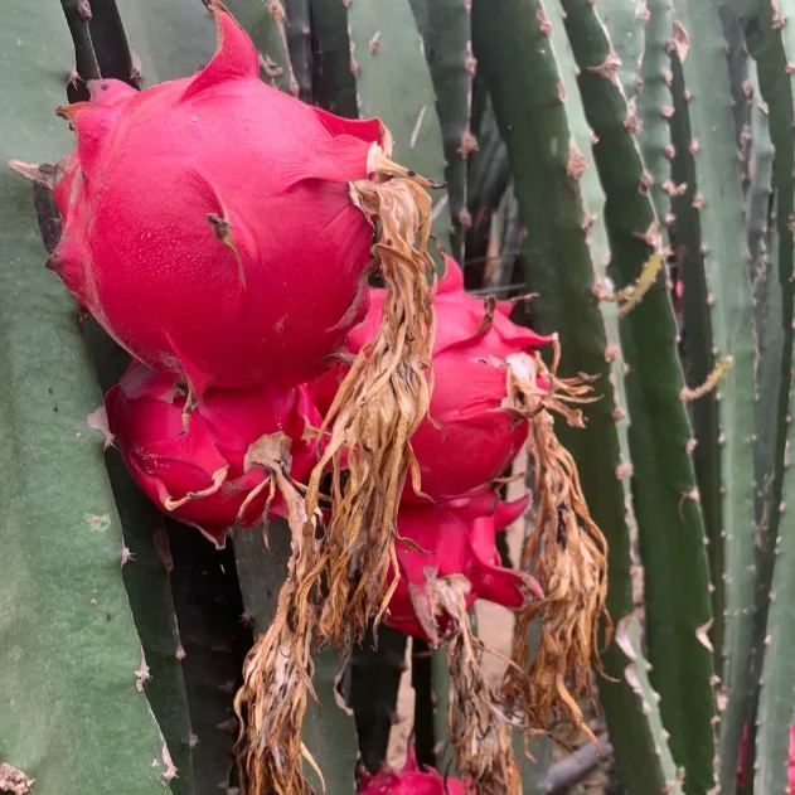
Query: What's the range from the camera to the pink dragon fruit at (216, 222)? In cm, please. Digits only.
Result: 38.8
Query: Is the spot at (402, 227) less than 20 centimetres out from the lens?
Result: nope
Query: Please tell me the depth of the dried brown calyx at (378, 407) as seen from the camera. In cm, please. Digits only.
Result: 40.6
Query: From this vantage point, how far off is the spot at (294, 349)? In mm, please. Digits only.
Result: 411
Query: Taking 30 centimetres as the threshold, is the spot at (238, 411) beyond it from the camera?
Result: yep
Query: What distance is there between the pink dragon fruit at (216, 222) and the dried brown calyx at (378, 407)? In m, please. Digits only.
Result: 0.073
